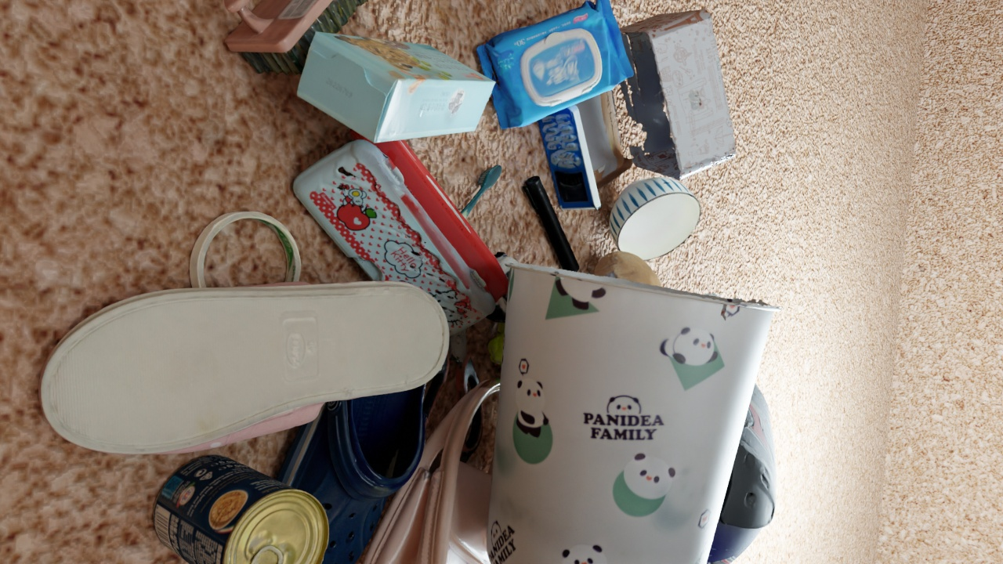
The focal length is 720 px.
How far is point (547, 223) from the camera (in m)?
0.82
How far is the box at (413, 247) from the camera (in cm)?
62.8
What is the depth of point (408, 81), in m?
0.55
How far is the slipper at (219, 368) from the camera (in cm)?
51.2
